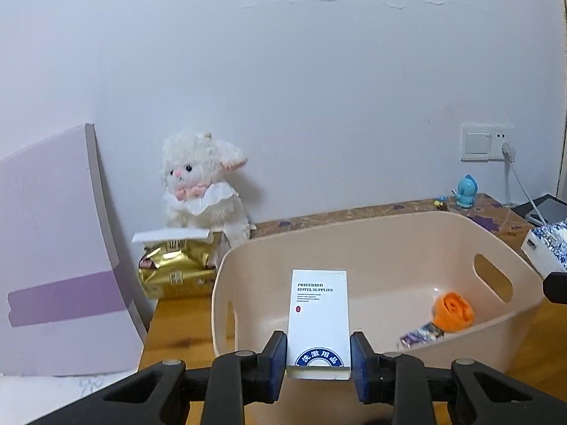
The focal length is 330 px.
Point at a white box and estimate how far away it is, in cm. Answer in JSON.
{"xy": [319, 343], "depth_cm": 14.8}
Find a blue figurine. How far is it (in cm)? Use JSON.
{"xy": [466, 190], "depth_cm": 67.3}
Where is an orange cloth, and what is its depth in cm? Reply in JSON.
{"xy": [454, 315], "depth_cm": 37.3}
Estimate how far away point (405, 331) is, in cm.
39.0
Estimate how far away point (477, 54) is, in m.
0.593
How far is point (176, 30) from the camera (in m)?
0.469
